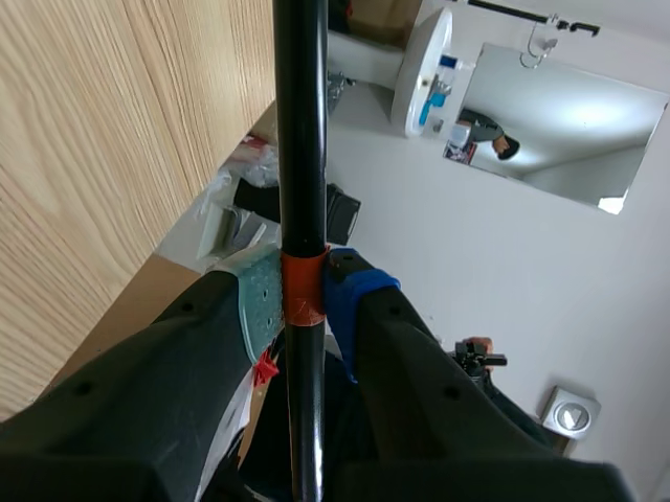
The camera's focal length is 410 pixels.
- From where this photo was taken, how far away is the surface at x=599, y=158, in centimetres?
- 200.3 cm or so.
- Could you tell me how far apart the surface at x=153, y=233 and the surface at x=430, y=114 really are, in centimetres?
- Straight line: 205.9 cm.
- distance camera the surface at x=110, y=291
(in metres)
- It's 0.254 m away.
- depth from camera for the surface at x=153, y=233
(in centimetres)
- The camera is 27.6 cm from the surface at x=153, y=233.
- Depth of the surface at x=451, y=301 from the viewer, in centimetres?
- It's 222.3 cm away.
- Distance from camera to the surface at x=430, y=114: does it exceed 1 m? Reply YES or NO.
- YES
